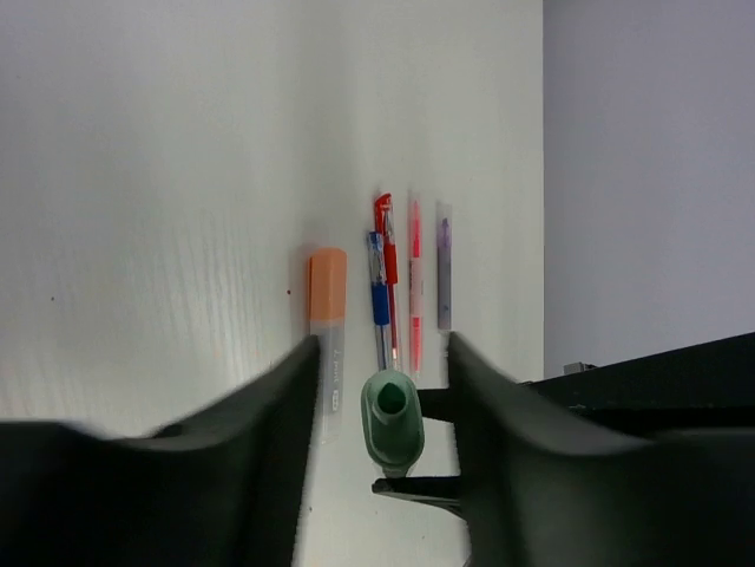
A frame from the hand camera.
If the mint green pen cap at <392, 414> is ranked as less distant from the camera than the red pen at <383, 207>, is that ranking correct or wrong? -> correct
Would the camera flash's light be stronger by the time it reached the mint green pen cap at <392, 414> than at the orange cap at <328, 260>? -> yes
